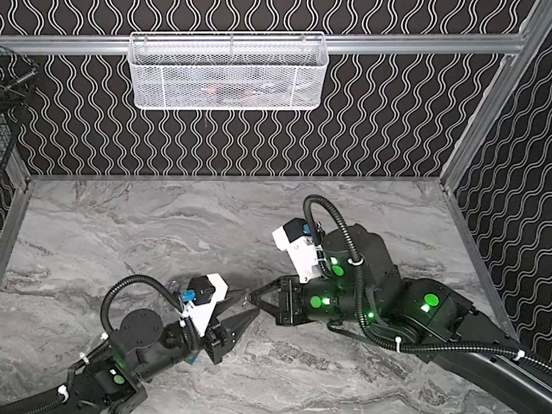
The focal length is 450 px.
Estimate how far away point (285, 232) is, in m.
0.643
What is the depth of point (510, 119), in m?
1.009
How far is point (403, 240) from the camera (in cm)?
109.8
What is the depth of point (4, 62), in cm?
100.7
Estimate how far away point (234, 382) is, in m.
0.880
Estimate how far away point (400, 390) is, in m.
0.872
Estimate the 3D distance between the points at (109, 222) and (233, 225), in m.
0.313
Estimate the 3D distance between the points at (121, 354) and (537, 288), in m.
0.856
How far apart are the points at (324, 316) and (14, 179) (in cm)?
97.6
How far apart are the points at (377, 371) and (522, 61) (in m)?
0.725
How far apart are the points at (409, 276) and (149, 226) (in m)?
0.626
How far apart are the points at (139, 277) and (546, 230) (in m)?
0.826
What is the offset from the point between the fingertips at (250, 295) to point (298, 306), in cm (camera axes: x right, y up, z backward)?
5.8, -0.2, 8.6
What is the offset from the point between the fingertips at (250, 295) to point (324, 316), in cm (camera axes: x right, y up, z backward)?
8.9, -1.3, 10.2
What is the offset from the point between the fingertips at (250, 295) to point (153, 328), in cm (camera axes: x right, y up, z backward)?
-13.6, -2.8, 10.1
